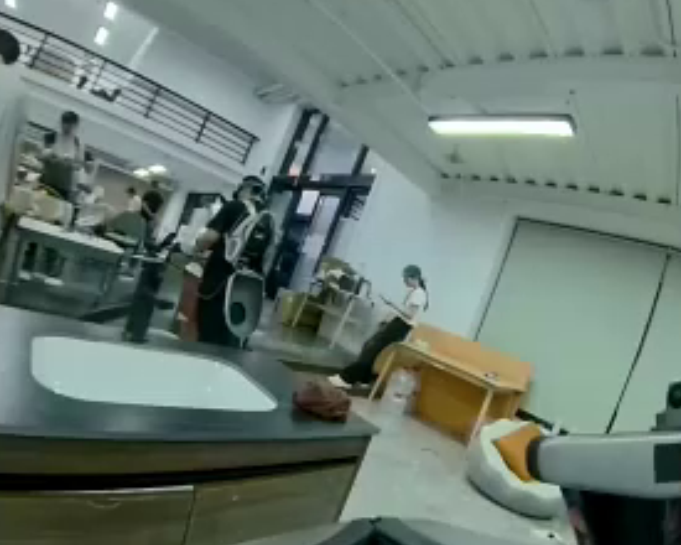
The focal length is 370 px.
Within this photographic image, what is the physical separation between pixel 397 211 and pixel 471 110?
230.6cm

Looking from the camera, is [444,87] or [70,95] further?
[70,95]

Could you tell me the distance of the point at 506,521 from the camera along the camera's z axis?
6.249 feet

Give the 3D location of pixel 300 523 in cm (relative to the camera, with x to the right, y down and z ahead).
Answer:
(-9.1, 51.7, 66.9)

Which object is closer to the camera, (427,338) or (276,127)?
(427,338)

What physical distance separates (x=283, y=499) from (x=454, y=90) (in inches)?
124.08

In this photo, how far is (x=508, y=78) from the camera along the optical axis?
2457 millimetres

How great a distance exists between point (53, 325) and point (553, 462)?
34.26 inches

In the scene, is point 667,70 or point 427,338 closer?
point 667,70

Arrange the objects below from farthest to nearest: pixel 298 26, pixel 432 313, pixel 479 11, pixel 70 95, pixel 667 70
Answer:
pixel 70 95, pixel 432 313, pixel 298 26, pixel 479 11, pixel 667 70

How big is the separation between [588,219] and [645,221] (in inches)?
23.64

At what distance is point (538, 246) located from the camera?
396.8cm

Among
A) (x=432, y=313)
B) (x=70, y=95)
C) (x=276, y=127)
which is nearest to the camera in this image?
(x=432, y=313)

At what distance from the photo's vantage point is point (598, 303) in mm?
3347

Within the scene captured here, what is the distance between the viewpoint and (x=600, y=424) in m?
2.934

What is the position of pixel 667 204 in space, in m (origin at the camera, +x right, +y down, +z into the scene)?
(3.215, -0.811, 3.016)

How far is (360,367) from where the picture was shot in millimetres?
3831

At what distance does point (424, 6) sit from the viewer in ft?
7.393

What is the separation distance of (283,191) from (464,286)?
4.535m

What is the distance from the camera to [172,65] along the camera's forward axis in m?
6.187

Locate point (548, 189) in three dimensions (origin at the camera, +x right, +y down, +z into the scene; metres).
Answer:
(2.348, -1.016, 3.966)

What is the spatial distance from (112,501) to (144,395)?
0.316 m

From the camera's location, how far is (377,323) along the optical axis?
473.3cm
